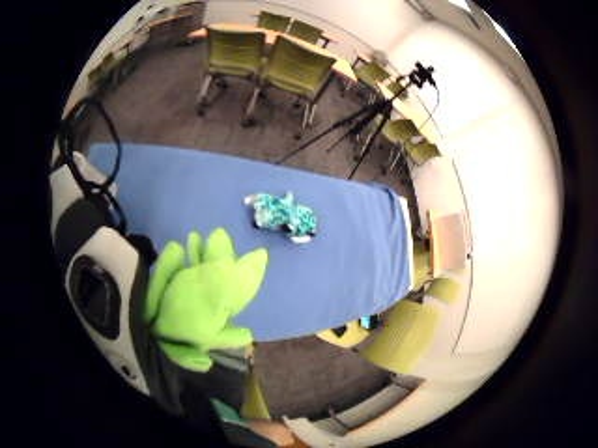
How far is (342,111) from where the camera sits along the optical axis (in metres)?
1.925

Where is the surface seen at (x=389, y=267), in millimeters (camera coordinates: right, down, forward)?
(337, 207, 480)

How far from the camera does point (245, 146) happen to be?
3.732 feet

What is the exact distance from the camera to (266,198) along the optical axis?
0.299 metres

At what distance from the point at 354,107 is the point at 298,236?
2.931 metres

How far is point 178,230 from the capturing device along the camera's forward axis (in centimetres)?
24.6

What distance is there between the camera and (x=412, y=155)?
170.9 cm

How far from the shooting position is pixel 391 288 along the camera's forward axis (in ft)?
1.517

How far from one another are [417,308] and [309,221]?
0.995 m

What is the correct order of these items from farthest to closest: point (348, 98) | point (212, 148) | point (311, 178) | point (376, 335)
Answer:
point (348, 98) → point (212, 148) → point (376, 335) → point (311, 178)

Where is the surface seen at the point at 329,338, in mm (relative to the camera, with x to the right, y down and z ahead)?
(151, 716, 635)

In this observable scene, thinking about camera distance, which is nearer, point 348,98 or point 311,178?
point 311,178

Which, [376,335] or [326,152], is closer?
[376,335]

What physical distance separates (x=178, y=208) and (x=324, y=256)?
391 mm

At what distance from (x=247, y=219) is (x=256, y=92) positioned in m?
1.297

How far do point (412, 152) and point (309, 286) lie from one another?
244.3cm

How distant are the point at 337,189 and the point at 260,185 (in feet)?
0.811

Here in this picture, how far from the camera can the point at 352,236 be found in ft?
1.433

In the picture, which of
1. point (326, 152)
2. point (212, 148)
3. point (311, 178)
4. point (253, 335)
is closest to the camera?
point (253, 335)

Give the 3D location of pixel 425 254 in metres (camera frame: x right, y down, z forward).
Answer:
(1.399, 0.456, 1.261)

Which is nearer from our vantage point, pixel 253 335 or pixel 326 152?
pixel 253 335

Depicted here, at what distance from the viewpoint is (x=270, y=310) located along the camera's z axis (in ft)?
0.950

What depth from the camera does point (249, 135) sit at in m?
1.172
